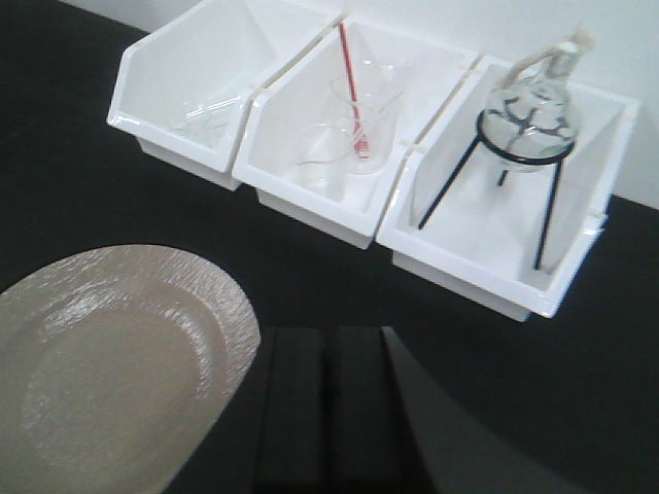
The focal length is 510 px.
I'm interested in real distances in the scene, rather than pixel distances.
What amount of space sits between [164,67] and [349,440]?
1.844 feet

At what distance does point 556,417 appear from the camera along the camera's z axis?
40.5 cm

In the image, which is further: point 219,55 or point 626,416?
point 219,55

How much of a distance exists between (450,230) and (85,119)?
1.496 feet

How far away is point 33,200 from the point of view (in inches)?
21.31

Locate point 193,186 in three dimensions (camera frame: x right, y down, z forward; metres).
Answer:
(-0.149, -0.048, 0.559)

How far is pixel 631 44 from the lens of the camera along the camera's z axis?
46.4 centimetres

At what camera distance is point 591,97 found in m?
0.503

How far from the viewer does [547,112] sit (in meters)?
0.401

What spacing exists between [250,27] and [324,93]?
17.9 centimetres

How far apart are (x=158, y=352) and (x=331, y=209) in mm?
186

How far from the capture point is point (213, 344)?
37.3 cm

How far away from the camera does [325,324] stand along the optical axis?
454 millimetres

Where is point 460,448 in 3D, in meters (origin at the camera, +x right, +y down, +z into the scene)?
(0.018, 0.030, 0.072)

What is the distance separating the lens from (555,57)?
38.2cm

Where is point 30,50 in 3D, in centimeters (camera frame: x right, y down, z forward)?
(-42.1, -25.4, 72.6)

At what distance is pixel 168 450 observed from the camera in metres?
0.331

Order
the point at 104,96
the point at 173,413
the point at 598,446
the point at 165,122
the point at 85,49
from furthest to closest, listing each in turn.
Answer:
the point at 85,49, the point at 104,96, the point at 165,122, the point at 598,446, the point at 173,413

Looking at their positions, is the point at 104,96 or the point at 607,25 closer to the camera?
the point at 607,25

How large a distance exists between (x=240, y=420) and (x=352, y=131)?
0.512m

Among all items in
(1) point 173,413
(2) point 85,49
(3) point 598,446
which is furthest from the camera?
(2) point 85,49

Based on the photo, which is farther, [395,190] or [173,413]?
[395,190]

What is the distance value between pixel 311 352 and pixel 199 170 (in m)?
0.484
